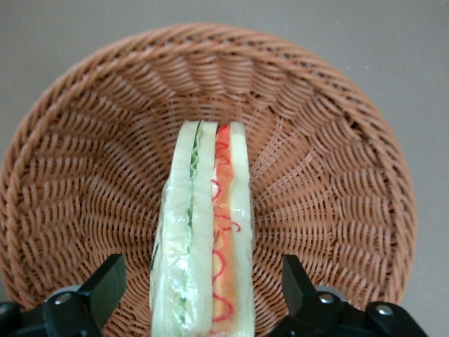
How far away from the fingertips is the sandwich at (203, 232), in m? 0.026
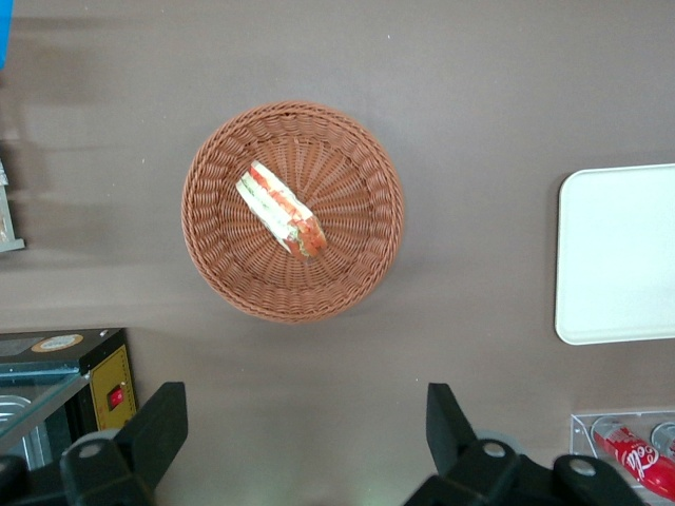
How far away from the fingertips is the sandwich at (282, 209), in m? 0.346
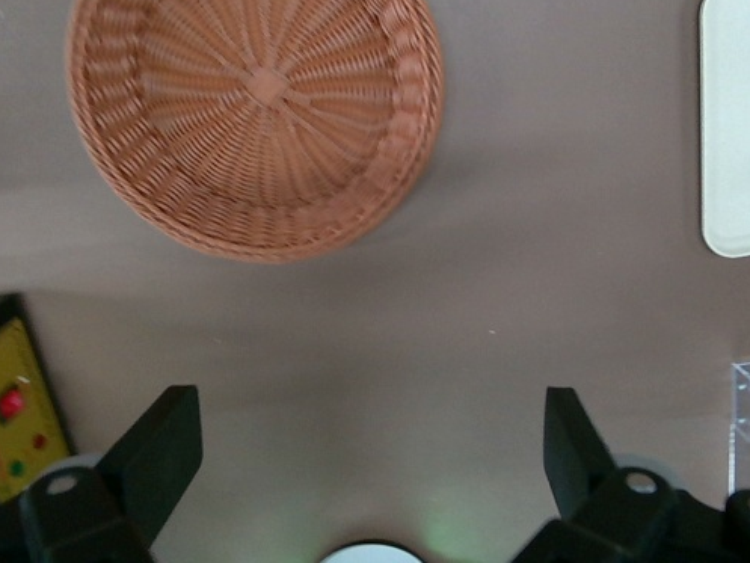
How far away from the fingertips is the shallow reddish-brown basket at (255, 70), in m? 0.397
